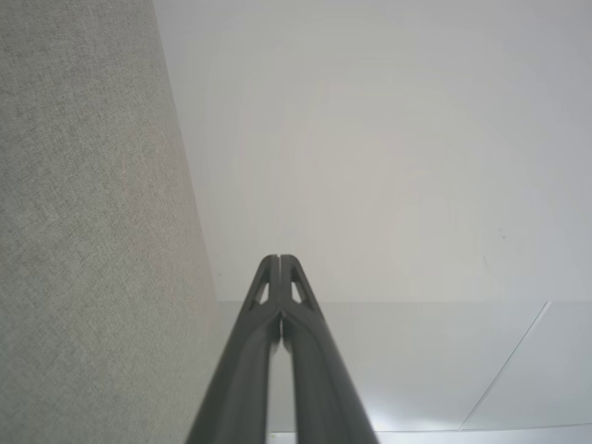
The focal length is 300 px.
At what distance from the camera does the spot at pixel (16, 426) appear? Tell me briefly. Roughly 13.7 cm from the viewpoint.
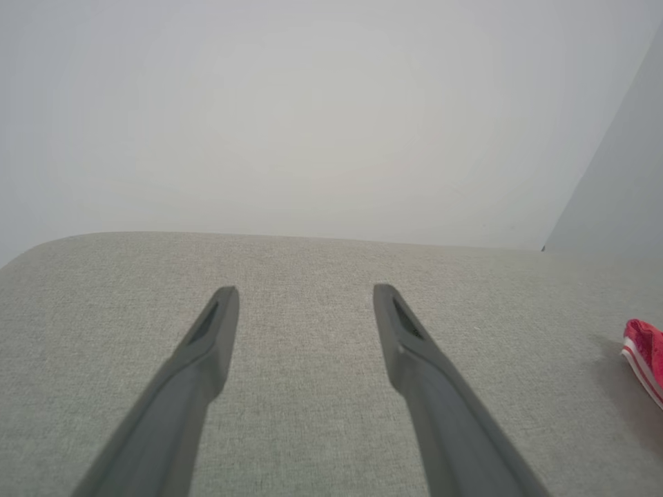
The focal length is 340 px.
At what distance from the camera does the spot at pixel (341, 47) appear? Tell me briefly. Roughly 49.4 cm from the viewpoint.
